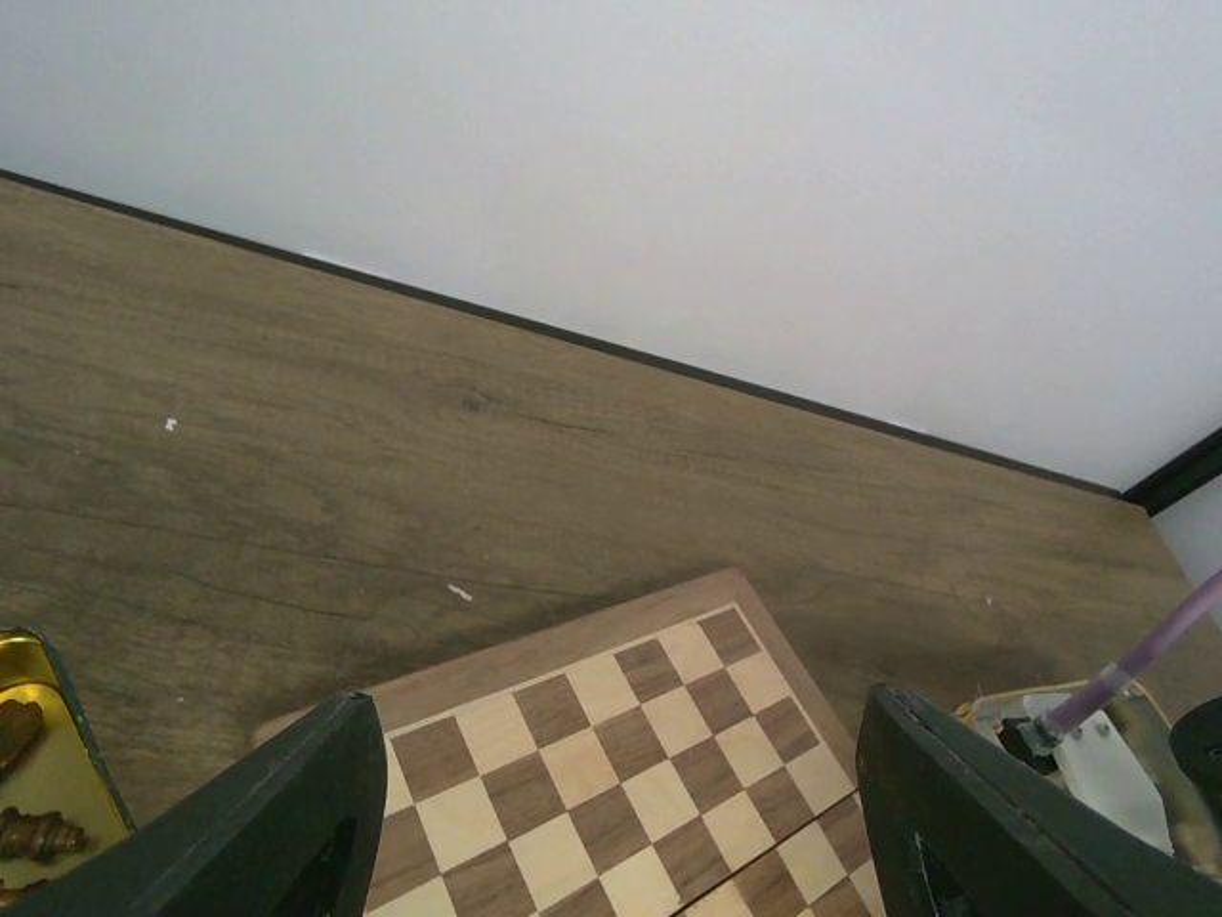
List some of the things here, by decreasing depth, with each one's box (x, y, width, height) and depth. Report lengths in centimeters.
- wooden chessboard: [367, 571, 515, 346], 37.4 cm
- yellow tray: [0, 629, 134, 259], 28.9 cm

